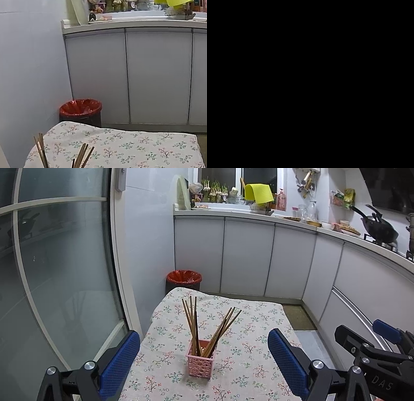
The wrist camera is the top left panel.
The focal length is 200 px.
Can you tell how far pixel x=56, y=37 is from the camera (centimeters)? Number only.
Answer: 121.1
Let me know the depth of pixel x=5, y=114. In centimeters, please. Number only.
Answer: 77.3
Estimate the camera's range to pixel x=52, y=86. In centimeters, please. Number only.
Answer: 116.3
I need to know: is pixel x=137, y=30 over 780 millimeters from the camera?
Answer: yes
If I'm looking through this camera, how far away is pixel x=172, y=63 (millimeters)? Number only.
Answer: 1175
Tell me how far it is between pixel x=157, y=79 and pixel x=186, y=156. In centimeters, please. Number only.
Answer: 68.5
